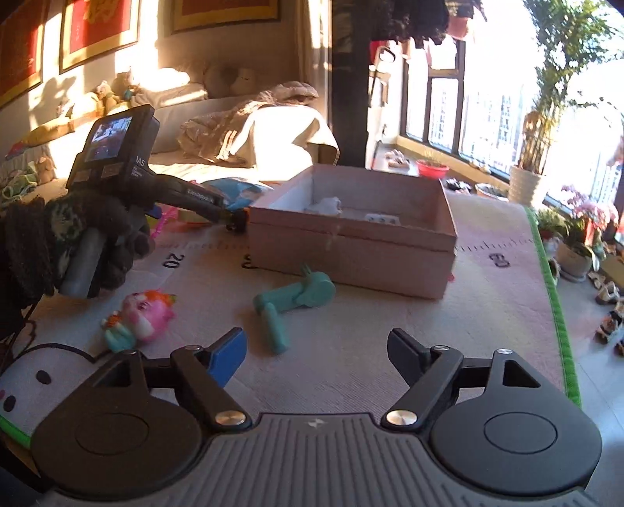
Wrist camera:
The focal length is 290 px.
distance camera to the surface at [188, 230] - 1.3 ft
the surface at [463, 128] range from camera - 8.7 ft
the surface at [174, 336]/the surface at [359, 132] farther from lens - the surface at [359, 132]
distance camera to the surface at [514, 55] - 5.1 ft
